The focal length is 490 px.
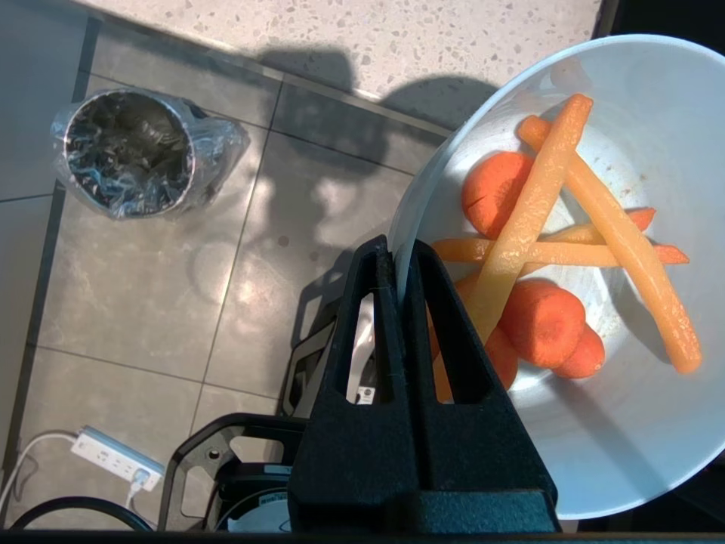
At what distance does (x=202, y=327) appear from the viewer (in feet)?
3.602

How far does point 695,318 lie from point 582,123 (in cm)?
8.0

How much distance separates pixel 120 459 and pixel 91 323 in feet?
1.061

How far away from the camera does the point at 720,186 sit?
0.152m

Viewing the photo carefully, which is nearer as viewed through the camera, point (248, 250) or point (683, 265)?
point (683, 265)

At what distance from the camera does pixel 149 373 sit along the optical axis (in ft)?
3.615

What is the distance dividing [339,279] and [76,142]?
58.3 centimetres

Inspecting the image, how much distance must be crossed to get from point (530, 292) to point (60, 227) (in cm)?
109.9

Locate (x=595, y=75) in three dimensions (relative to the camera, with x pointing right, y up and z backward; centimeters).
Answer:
(6.3, 5.3, -13.5)

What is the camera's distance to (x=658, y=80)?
0.442 ft

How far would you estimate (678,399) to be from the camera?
162 millimetres

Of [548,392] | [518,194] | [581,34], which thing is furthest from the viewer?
[581,34]

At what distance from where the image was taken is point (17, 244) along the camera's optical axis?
32.39 inches

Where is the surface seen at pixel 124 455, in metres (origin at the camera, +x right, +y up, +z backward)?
(-0.549, -0.421, -1.106)

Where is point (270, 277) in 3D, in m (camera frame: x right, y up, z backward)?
(-0.208, -0.013, -1.100)

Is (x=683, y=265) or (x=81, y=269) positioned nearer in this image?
(x=683, y=265)

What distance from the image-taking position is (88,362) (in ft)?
3.530

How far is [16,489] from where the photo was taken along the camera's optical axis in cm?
111.8

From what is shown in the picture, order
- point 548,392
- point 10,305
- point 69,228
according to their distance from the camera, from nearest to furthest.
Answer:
point 548,392
point 10,305
point 69,228

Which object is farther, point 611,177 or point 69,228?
point 69,228

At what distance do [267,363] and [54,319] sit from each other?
47.0 cm

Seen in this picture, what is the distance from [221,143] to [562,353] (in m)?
0.722

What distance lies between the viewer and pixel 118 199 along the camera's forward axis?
75.4 cm
